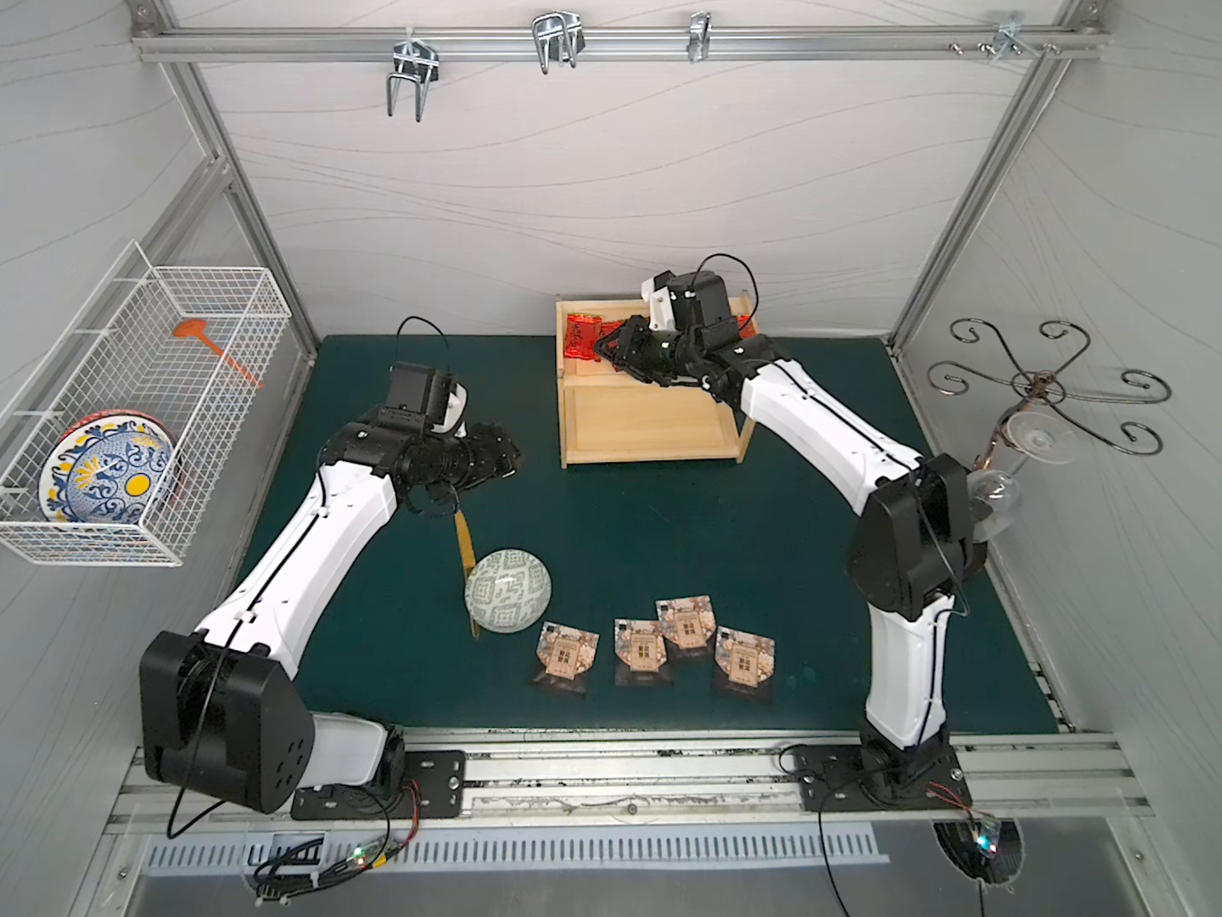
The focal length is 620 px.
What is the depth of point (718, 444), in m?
1.052
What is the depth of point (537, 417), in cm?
93.8
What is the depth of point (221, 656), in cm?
41.3
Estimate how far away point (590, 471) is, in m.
1.050
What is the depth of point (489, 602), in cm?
88.5
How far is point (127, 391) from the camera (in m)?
0.730
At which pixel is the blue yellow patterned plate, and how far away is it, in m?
(120, 465), 0.636 m
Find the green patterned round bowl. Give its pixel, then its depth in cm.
(508, 589), 90.2 cm
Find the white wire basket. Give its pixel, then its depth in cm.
(131, 431), 62.4 cm
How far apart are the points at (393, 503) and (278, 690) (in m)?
0.187
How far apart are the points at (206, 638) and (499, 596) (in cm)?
50.5
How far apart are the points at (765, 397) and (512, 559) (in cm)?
45.2
